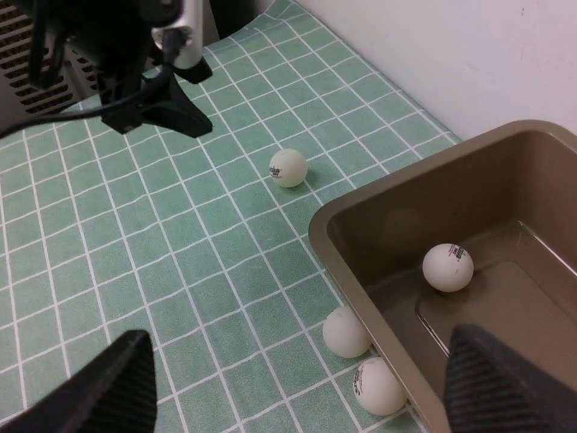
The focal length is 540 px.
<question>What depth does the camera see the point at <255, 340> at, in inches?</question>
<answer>About 18.3 inches from the camera.</answer>
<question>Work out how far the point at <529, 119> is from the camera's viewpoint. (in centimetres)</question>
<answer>46.2 centimetres from the camera.</answer>
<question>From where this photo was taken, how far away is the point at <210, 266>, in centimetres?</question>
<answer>Close to 52.6 centimetres.</answer>
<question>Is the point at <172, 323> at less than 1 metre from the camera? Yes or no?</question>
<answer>yes</answer>
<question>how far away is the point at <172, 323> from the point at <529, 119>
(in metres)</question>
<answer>They're about 0.354 metres apart.</answer>
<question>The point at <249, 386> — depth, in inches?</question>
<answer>I'd say 17.1 inches.</answer>
